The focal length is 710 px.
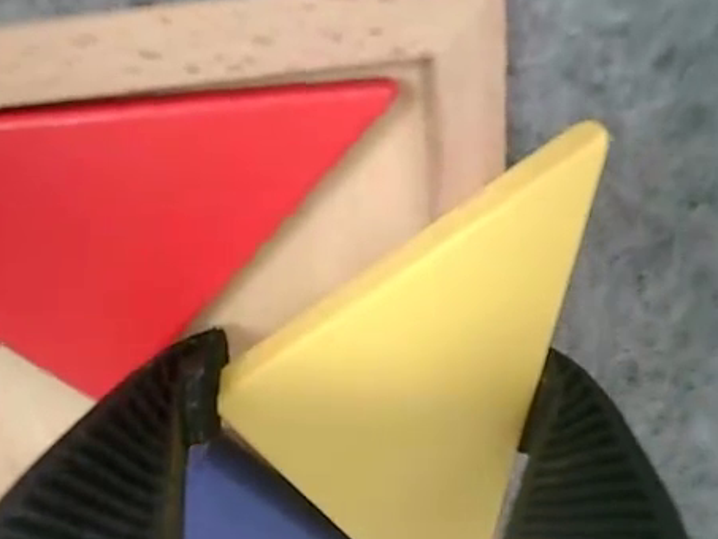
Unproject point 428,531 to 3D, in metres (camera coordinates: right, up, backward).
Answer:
(0.012, -0.046, -0.127)

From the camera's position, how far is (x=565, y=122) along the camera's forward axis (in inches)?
4.26

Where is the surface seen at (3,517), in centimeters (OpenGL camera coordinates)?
(-3.9, -2.8, -7.9)

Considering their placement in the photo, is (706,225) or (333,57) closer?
(333,57)

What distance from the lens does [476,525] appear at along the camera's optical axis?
0.421ft

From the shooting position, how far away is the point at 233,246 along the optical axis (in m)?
0.103

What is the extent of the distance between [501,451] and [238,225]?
0.186 feet

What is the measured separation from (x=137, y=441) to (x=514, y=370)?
5.6 cm

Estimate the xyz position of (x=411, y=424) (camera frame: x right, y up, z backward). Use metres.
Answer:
(0.008, -0.024, -0.113)

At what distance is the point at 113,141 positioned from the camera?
9.3 cm

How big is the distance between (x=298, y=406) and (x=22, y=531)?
4.2 cm

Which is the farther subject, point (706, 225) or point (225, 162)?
point (706, 225)

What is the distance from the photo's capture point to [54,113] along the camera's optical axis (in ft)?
0.300

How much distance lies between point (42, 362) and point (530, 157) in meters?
0.079

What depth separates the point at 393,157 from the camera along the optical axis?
0.106m

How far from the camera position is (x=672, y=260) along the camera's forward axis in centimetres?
12.1

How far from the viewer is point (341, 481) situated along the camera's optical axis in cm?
11.7

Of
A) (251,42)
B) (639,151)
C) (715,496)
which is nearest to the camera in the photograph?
(251,42)

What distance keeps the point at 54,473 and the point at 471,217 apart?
0.062 metres

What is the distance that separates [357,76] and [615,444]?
60 millimetres

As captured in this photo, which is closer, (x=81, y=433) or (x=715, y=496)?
(x=81, y=433)

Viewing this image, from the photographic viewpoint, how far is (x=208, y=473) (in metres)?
0.119

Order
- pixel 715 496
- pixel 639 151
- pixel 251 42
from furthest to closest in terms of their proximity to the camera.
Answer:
1. pixel 715 496
2. pixel 639 151
3. pixel 251 42
